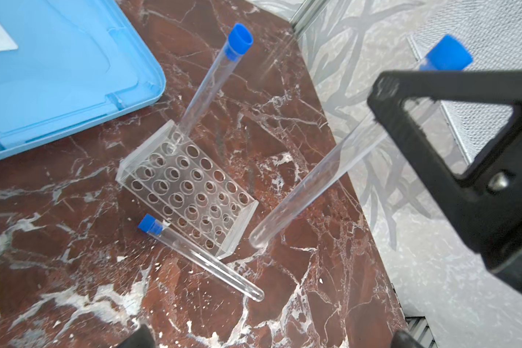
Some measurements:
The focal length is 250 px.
If I nudge the blue cap at 449,56 horizontally to increase its separation from the gripper, does it move left or right?
right

Once the image is turned upside down by a half-turn rotation, is the blue-capped test tube at 239,41 on the left or right of the blue cap at 449,56?
right

